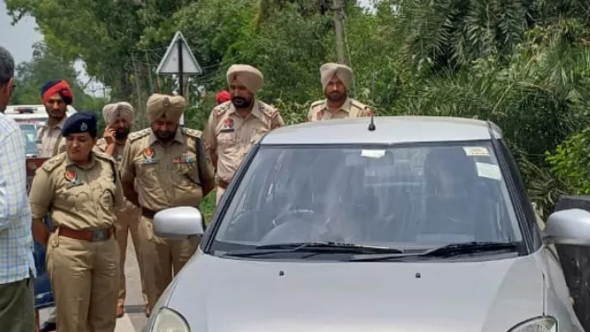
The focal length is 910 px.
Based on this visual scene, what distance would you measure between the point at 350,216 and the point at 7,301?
156 cm

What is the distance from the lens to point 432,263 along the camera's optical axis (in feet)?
12.2

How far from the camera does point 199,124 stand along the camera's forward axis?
928 inches

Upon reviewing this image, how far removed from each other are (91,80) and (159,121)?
42442 mm

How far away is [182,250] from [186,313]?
8.71 feet

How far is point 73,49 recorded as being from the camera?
42399mm

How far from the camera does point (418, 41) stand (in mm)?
13237

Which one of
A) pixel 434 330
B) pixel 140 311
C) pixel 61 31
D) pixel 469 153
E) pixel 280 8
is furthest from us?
pixel 61 31

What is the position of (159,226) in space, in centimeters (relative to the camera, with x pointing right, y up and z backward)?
(-67, -30, -443)

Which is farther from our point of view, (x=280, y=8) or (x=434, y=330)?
(x=280, y=8)

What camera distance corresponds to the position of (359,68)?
17.6 meters

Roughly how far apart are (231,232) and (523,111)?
532 cm

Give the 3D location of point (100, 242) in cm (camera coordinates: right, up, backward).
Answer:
(-113, -44, -522)

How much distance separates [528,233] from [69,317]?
2.62 meters

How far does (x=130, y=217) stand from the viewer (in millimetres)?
7860

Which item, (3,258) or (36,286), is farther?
(36,286)

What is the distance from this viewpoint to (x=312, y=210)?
4.22 m

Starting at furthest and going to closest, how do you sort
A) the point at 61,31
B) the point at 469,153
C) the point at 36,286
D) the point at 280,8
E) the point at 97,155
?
the point at 61,31 > the point at 280,8 > the point at 36,286 > the point at 97,155 > the point at 469,153

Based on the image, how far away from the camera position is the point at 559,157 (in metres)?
7.18

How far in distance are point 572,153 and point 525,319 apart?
3961 millimetres

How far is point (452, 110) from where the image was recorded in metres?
9.19

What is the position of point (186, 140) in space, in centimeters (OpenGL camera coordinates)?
(-75, 18, -629)

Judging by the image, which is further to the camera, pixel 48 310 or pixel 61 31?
pixel 61 31
